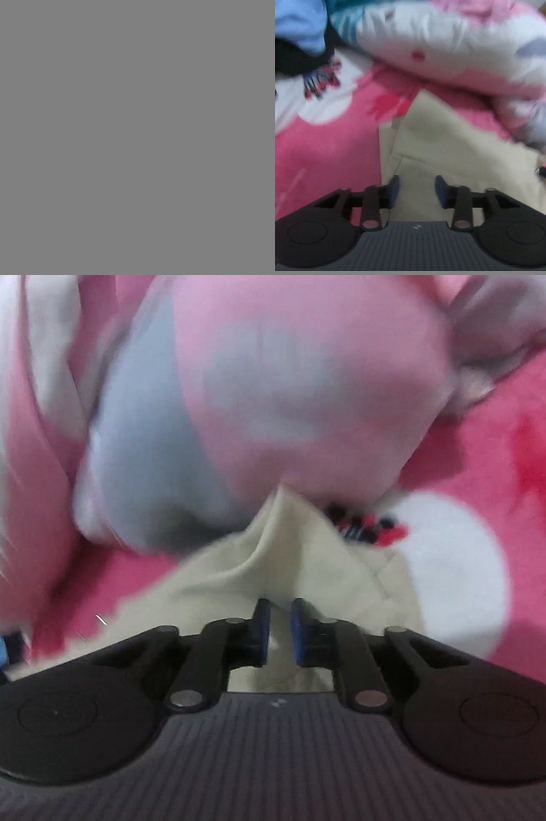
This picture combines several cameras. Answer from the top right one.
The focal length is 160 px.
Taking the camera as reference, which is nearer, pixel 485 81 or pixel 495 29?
pixel 495 29

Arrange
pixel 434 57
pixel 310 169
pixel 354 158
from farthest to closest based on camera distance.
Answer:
pixel 434 57
pixel 354 158
pixel 310 169

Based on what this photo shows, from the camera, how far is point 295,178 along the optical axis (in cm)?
13.5

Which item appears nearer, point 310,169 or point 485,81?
point 310,169

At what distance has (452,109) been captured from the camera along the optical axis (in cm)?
30.4

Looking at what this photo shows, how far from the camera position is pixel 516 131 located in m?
0.346

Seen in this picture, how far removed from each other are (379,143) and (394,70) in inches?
6.46

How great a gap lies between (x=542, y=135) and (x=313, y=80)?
53.4 centimetres

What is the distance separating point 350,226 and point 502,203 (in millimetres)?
85

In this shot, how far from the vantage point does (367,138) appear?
20.1cm

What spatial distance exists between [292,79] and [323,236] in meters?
0.225

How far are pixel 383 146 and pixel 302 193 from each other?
11.9 cm

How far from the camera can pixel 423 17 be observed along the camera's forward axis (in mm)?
186

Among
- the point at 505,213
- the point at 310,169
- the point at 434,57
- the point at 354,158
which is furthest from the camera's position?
the point at 434,57

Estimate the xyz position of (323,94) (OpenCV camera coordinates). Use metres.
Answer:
(-0.131, -0.062, 0.201)

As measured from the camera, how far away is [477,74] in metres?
0.240

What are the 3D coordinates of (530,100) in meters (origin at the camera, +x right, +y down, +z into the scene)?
(0.324, -0.100, 0.321)

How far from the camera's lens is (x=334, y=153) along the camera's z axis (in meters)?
0.172

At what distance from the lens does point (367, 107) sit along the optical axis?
0.742 feet

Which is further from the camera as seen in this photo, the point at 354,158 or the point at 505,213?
the point at 354,158

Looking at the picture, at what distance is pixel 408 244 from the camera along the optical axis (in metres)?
0.047

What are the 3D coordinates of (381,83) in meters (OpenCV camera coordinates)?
(-0.052, -0.092, 0.262)

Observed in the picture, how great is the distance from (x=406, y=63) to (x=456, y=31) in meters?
0.105
